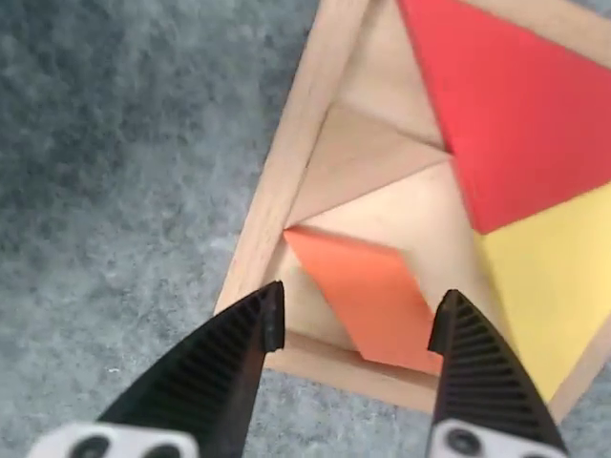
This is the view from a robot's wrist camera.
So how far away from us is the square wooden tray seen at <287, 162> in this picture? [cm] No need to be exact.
12
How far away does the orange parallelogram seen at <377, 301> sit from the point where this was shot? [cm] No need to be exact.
13
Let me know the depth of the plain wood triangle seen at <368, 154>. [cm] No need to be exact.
12
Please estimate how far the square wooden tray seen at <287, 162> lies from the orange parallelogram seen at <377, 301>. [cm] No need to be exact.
5
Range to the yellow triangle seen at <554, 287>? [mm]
125
